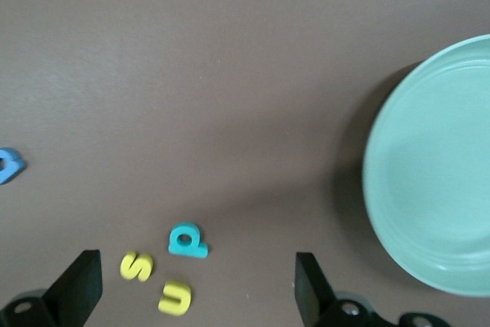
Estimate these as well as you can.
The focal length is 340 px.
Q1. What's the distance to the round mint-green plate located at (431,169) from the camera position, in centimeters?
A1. 26.7 cm

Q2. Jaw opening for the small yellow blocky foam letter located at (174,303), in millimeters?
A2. 22 mm

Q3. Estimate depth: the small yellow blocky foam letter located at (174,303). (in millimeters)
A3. 273 mm

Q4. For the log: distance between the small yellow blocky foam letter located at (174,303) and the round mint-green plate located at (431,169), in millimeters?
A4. 234 mm

